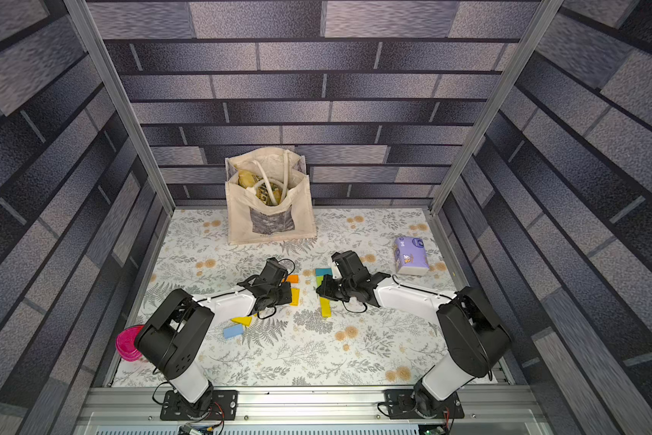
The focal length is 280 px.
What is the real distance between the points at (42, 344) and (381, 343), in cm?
88.4
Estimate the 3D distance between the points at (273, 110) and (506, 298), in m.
0.961
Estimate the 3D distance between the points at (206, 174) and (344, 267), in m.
0.710
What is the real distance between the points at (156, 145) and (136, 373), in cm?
77.0
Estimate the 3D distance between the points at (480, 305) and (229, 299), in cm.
47.3
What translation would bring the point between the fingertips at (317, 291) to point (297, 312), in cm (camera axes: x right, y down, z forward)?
-6.4, 7.4, 1.0
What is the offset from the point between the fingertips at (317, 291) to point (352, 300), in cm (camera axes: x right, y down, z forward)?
12.7, 4.0, 4.1
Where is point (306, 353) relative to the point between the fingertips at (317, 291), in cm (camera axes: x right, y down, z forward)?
-3.9, 17.5, -7.3
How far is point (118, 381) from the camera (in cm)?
79.6
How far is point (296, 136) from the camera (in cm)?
102.0
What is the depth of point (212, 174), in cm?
113.6
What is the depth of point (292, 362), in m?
0.830
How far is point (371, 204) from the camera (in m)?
1.276
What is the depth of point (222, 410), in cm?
74.3
